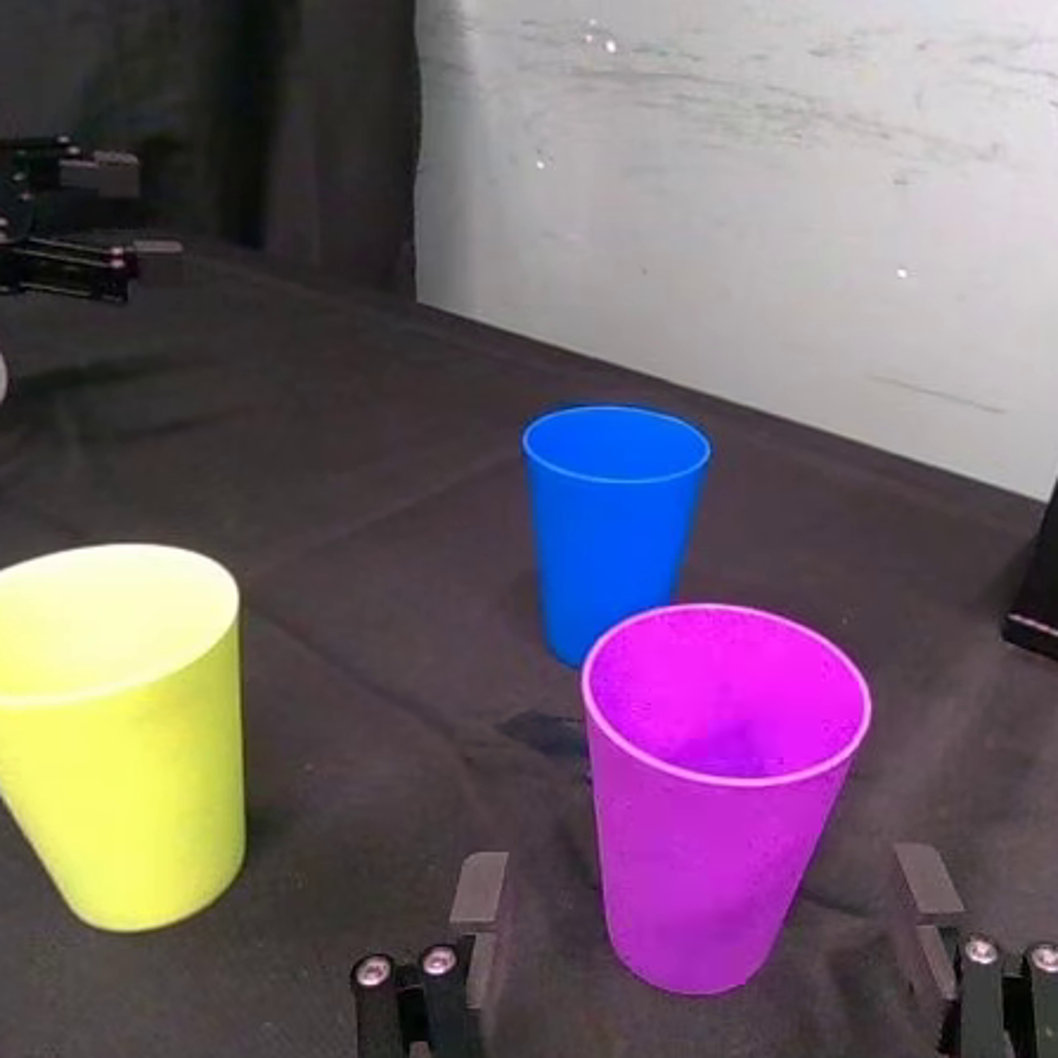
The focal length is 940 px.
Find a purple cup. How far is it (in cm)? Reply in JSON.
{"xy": [725, 794], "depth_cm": 17.9}
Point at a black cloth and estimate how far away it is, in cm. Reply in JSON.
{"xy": [327, 453], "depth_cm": 47.9}
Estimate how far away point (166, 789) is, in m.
0.208
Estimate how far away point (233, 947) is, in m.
0.229
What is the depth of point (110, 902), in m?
0.223
